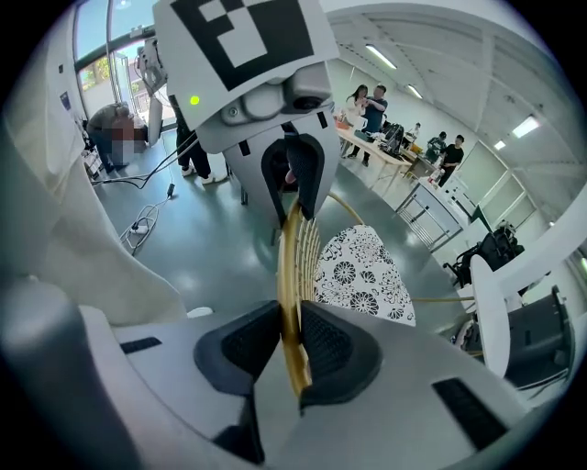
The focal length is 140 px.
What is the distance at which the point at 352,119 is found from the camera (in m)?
2.099

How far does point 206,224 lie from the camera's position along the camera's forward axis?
1024mm

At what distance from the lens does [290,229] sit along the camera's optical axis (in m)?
0.138

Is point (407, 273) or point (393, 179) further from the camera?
point (393, 179)

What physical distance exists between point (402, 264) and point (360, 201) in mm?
810

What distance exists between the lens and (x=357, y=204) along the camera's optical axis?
1.445m

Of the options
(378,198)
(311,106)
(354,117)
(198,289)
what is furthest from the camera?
(354,117)

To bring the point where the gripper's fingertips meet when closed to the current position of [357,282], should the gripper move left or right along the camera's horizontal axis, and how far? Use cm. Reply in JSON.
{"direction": "right", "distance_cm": 19.8}

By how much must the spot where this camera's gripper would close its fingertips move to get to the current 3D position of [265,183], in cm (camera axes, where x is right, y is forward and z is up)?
(-1.6, 0.3, 9.5)

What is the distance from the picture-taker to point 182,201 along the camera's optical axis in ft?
3.710

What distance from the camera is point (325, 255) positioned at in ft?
1.306

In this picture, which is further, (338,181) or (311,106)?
(338,181)

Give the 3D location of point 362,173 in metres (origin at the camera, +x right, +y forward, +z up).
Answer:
(1.609, 2.878, 1.411)

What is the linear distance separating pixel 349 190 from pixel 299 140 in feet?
5.588

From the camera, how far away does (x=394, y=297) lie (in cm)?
36.2

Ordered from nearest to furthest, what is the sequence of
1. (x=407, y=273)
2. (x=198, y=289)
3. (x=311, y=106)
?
(x=311, y=106) < (x=198, y=289) < (x=407, y=273)

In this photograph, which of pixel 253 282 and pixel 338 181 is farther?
pixel 338 181

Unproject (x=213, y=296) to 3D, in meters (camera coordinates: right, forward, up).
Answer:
(-0.487, 0.733, -0.384)

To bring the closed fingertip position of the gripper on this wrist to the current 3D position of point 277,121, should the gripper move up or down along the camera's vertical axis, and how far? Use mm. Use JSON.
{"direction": "up", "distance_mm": 133}

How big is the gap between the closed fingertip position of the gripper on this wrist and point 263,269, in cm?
82.0

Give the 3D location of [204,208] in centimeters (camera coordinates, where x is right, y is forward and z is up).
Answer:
(-79.4, 111.4, 22.4)

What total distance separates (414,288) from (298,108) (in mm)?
1479

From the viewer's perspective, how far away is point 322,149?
0.114m

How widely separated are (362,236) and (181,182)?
1856 mm

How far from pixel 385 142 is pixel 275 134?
2.328m

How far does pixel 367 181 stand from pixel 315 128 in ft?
10.440

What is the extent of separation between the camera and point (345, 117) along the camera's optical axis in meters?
2.143
